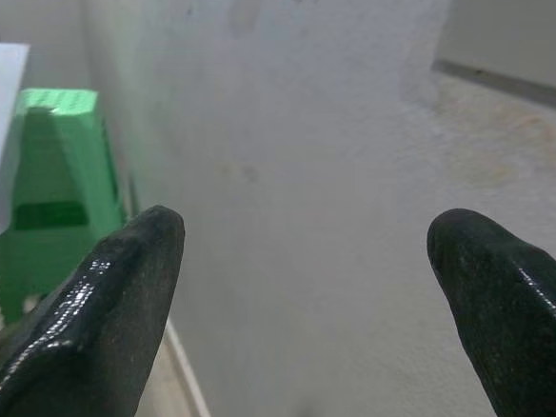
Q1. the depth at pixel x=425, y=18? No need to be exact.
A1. 203 millimetres

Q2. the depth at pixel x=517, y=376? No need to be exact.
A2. 69 millimetres

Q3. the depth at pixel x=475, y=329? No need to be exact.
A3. 82 millimetres

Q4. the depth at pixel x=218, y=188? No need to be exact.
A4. 508 millimetres

